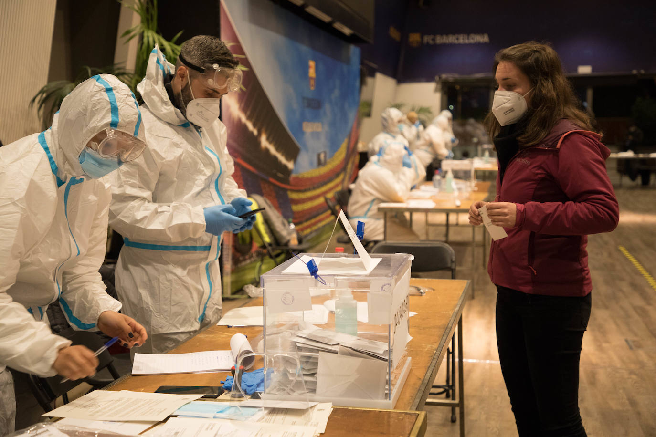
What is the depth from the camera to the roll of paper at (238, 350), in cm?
174.4
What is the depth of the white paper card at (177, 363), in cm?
175.5
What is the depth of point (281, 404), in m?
1.392
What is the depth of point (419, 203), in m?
5.383
